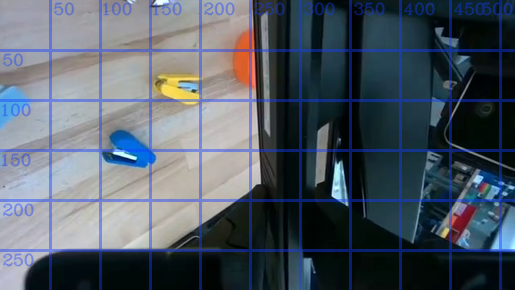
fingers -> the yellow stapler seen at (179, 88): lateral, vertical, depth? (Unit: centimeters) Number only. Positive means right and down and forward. [-7.9, -2.7, 12.9]
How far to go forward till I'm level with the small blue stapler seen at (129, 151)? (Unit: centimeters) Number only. 10.4
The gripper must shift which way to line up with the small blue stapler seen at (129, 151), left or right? left
